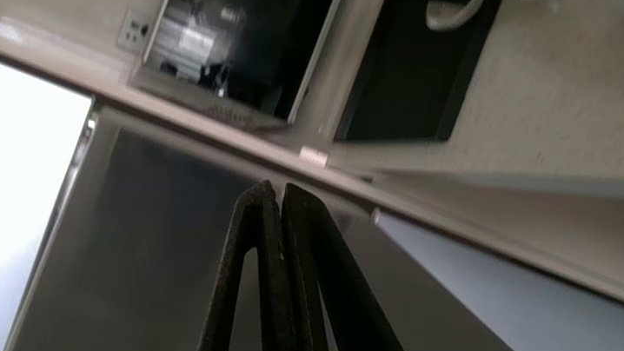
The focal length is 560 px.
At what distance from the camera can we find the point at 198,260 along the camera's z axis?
729mm

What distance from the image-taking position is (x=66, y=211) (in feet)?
2.241

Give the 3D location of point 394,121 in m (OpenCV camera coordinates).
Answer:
(0.092, -0.062, 0.677)

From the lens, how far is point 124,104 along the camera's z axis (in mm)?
683

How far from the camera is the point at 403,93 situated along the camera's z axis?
2.224ft

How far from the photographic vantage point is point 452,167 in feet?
1.815

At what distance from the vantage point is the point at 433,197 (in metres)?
0.868

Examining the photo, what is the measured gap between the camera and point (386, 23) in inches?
30.77

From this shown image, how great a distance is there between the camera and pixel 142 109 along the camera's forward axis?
2.289 ft

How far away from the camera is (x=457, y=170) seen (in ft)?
1.795

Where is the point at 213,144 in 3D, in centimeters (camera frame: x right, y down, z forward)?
(-13.8, -4.3, 76.6)
